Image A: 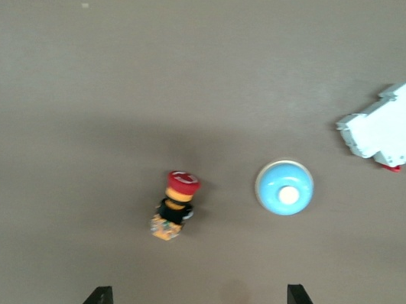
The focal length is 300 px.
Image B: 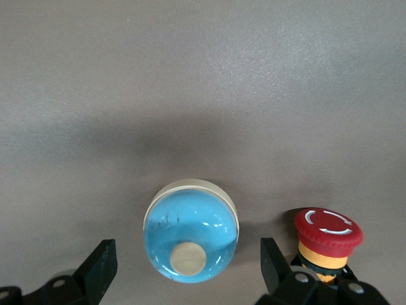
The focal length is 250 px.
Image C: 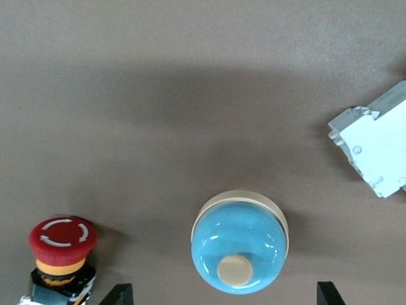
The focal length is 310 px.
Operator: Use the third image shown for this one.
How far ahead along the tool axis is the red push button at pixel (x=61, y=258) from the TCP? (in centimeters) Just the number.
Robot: 2.7
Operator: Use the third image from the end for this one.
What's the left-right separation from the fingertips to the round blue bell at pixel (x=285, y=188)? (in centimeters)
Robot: 8.2 to the right
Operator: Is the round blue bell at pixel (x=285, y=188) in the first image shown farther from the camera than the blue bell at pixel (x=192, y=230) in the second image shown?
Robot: yep
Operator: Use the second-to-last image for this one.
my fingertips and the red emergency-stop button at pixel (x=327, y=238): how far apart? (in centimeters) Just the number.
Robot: 8.6
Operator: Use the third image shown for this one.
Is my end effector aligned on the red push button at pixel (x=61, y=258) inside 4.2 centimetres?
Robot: nope
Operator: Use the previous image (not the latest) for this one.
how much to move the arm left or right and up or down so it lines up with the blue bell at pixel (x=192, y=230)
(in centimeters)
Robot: 0.4 to the right, 2.0 up
